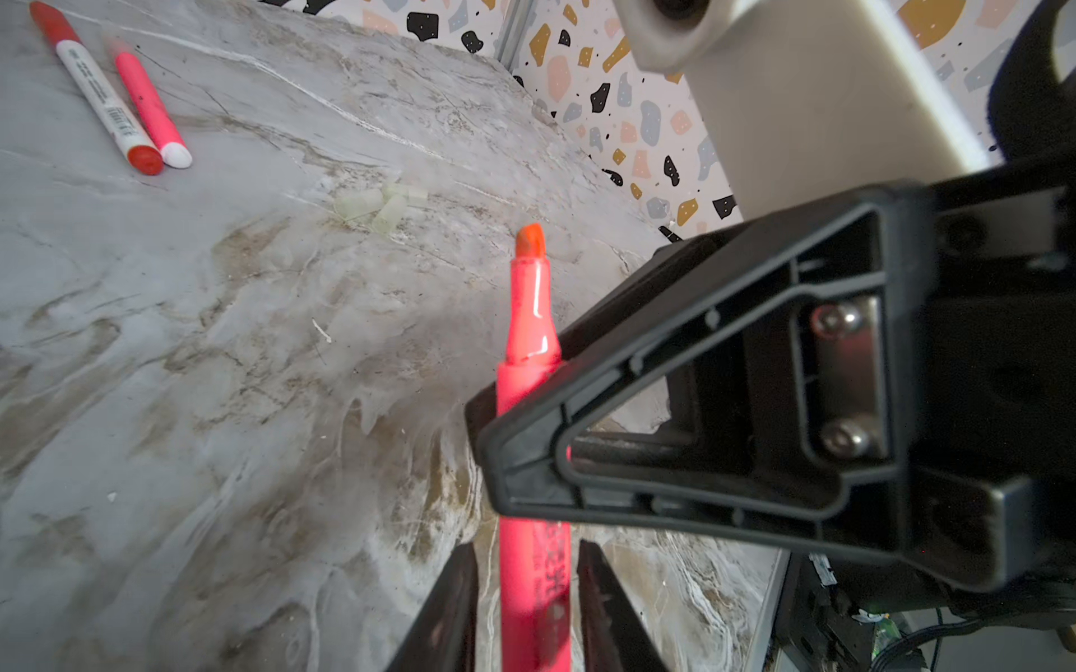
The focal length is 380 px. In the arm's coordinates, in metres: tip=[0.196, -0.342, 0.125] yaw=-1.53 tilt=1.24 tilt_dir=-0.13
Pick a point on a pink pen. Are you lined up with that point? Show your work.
Pink pen: at (166, 136)
Where the gripper would land if it went straight down: (529, 572)
Offset right in the image ≈ -0.209 m
Offset up in the image ≈ 0.234 m
Image right, in the arm's axes = (cos(yaw), sin(yaw)) = (cos(-1.53), sin(-1.53)) = (0.041, -0.999)
Image up, in the arm's axes = (-sin(yaw), cos(yaw)) = (0.999, 0.041)
Move = offset right · image right + offset up · image up = -0.209 · (0.041, -0.999) + 0.234 · (0.999, 0.041) = (0.225, 0.218) m
Goal = tip + move = (0.196, -0.342) + (0.225, 0.218) = (0.421, -0.124) m
Length of the move = √(0.225² + 0.218²) = 0.313 m
Lined up (within 0.02 m)? 0.313 ≥ 0.02, so no
